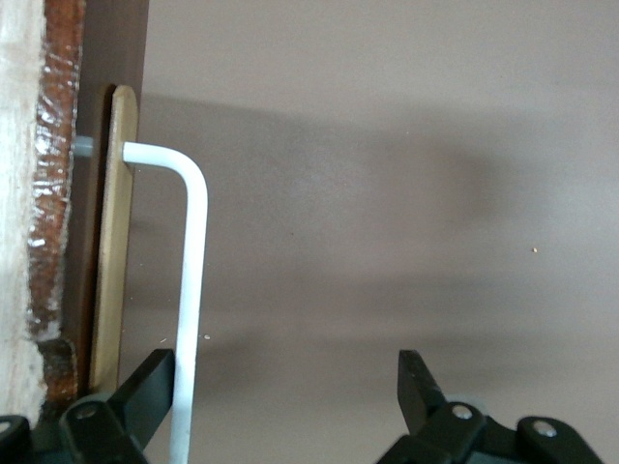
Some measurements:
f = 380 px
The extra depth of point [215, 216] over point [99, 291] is 6.3 inches.
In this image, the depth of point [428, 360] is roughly 13.3 inches.
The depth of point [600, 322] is 15.1 inches.
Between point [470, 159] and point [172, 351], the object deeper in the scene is point [470, 159].
